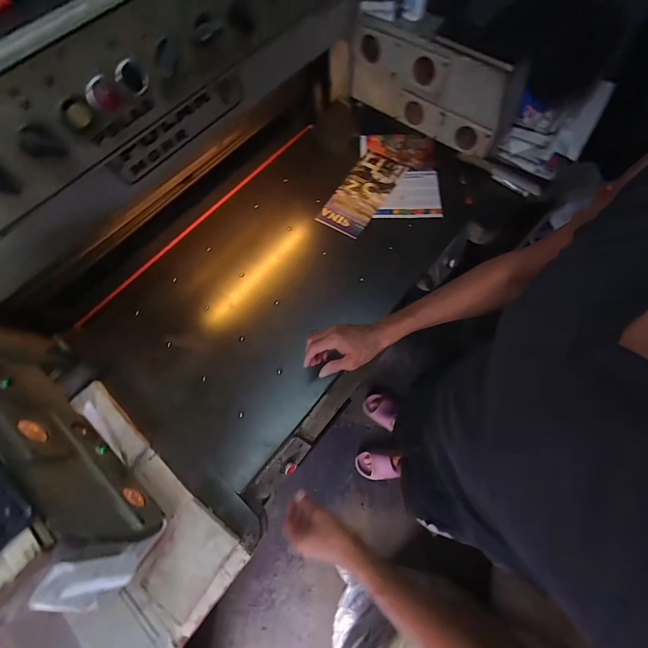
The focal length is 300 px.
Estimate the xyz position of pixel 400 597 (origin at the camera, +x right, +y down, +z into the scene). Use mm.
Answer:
(96, 343, 378)

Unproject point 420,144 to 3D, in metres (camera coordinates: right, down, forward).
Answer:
(0.271, -0.507, 0.851)

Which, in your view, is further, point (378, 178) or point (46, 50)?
point (378, 178)

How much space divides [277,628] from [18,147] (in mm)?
1669

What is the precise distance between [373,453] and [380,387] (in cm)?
29.6

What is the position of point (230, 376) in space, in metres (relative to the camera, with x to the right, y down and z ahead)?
(-0.201, 0.112, 0.645)

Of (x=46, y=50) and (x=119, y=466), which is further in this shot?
(x=119, y=466)

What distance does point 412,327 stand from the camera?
51.2 cm

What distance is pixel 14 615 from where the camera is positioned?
1.006 ft

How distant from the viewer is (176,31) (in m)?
0.364

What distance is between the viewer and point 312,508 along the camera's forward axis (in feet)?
1.603

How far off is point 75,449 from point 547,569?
21.80 inches

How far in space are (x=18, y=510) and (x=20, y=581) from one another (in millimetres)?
70

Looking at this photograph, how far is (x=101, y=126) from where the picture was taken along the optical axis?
0.349 m

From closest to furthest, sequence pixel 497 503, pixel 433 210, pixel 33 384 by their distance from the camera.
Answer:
pixel 497 503
pixel 33 384
pixel 433 210

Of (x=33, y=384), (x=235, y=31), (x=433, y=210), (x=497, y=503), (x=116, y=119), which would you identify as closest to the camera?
(x=497, y=503)

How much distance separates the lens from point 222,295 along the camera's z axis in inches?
28.90

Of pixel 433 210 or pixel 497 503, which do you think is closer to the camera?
pixel 497 503

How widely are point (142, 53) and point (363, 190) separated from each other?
57.7 centimetres

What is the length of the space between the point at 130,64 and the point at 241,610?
1749 mm

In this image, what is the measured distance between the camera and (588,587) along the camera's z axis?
178 mm

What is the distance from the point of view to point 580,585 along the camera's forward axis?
183 mm

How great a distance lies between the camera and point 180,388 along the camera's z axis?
63.0 cm
